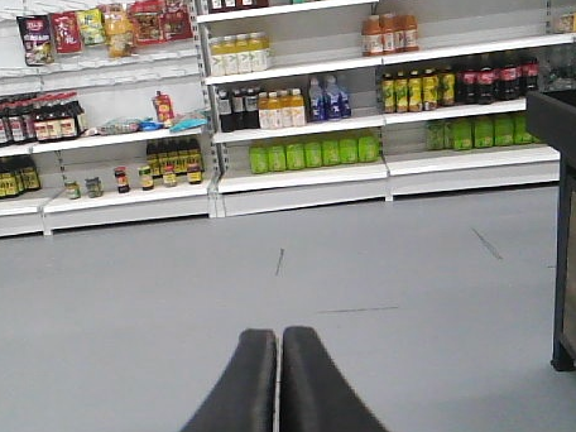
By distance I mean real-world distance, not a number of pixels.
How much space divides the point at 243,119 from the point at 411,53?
905mm

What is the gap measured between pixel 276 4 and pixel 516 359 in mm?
2241

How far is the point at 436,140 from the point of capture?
3.41 meters

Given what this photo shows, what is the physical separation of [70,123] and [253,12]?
3.587 feet

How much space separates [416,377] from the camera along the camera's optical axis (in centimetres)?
173.3

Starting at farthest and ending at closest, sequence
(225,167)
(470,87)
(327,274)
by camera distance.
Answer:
(225,167), (470,87), (327,274)

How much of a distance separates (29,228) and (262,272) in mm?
1485

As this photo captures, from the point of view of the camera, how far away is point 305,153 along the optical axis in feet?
10.94

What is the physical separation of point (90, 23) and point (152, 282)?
1570 millimetres

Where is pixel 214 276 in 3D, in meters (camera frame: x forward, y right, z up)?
(2.538, -0.303, -0.246)

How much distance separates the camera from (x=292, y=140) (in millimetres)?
3319

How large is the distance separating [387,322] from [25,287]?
1552mm

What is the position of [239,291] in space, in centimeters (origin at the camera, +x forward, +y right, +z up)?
(237.0, -18.6, -28.8)

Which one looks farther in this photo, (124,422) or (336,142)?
(336,142)

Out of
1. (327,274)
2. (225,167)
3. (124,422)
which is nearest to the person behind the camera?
(124,422)

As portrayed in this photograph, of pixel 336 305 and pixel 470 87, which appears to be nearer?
pixel 336 305

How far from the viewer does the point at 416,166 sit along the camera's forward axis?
3223 mm

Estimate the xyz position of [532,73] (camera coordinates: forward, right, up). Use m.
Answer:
(3.175, 1.220, 0.711)

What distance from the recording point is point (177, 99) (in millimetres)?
3477

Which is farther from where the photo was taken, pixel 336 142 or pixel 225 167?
pixel 225 167

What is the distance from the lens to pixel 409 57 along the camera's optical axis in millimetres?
3069

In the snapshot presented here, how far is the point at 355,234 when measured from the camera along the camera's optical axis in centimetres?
281.0

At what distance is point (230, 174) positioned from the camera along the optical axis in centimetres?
346.8
